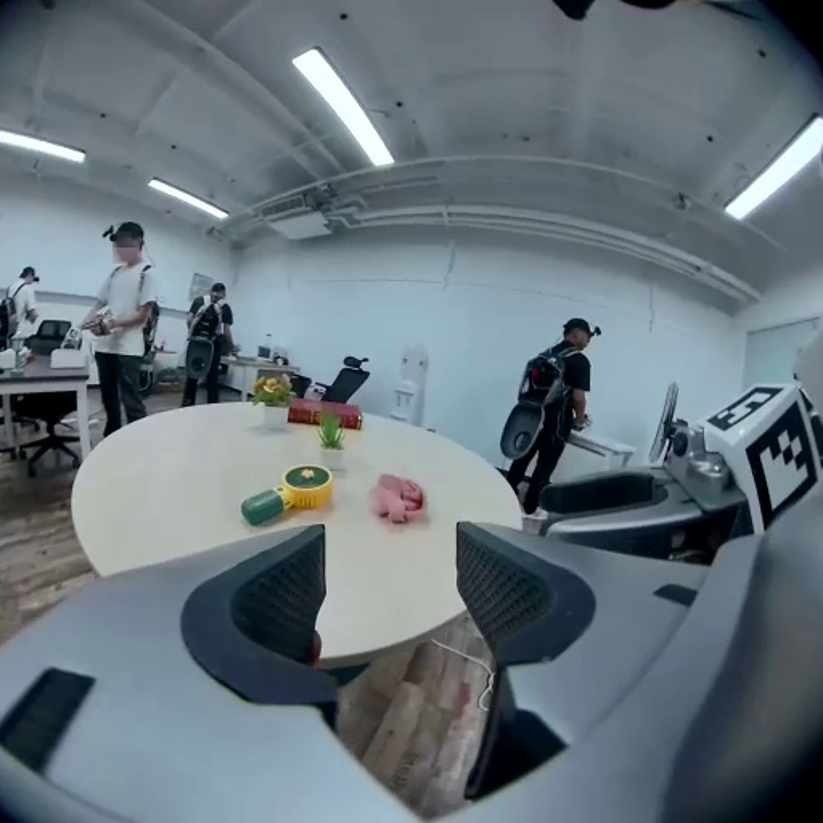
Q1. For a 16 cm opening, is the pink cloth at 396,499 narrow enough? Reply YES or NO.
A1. YES.

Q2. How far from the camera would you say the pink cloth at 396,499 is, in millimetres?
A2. 354 mm.

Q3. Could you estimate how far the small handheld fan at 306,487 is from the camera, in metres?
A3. 0.339 m.

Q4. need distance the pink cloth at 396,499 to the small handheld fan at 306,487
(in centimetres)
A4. 13.5 cm.

